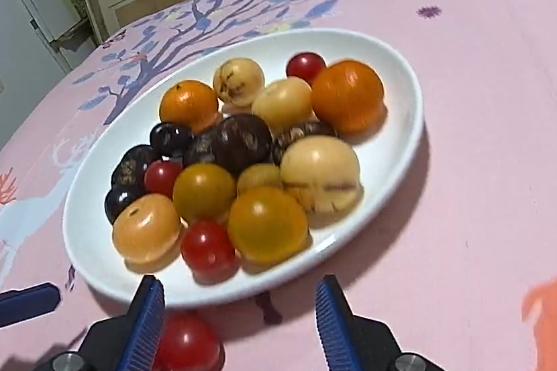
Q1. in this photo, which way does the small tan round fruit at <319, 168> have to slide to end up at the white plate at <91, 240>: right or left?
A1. left

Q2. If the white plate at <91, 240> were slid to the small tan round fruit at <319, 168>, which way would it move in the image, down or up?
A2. up

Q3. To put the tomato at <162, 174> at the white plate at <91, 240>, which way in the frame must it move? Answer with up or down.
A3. down

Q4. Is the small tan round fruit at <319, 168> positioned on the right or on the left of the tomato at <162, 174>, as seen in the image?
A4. right

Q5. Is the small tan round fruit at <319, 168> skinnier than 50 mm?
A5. yes

